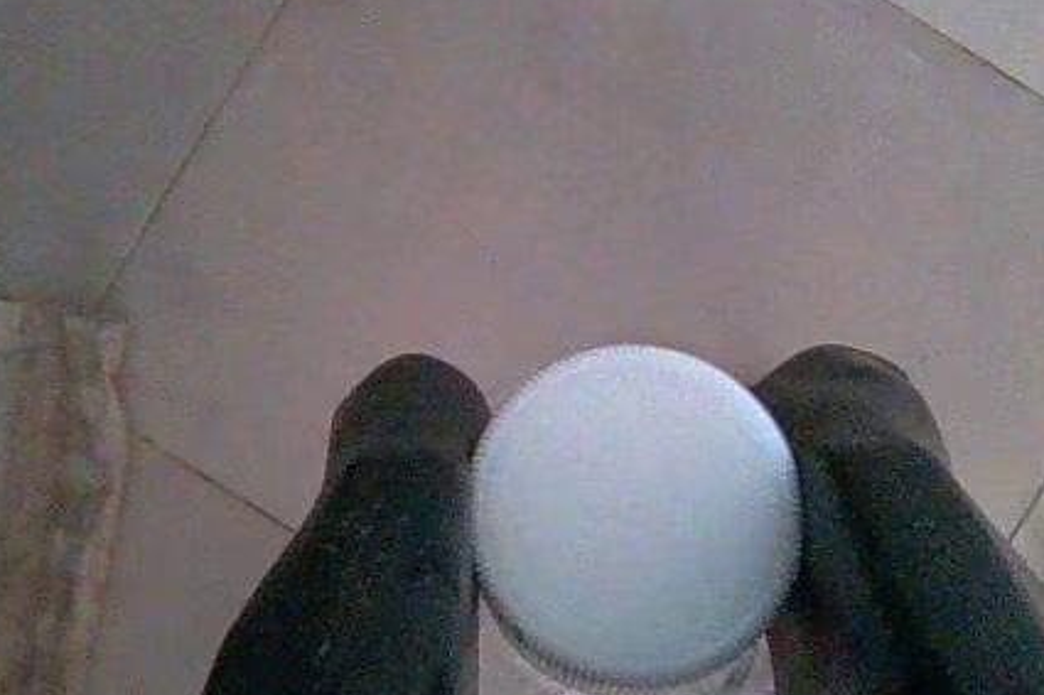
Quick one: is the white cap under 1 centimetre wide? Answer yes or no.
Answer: no
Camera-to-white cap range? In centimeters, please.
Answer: approx. 8 centimetres
